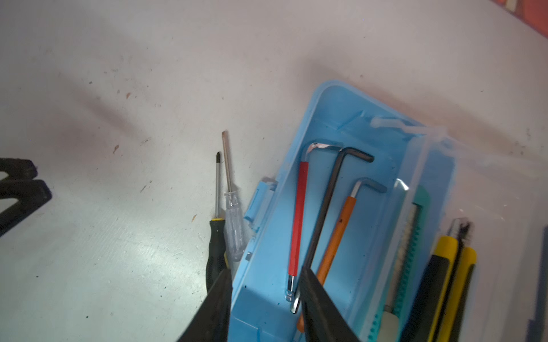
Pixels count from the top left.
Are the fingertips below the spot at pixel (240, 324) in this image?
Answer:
no
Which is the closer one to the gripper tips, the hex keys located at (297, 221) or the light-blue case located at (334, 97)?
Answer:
hex keys
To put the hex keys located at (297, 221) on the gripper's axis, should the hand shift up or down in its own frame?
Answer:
down
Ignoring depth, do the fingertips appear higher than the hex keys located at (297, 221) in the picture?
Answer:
no
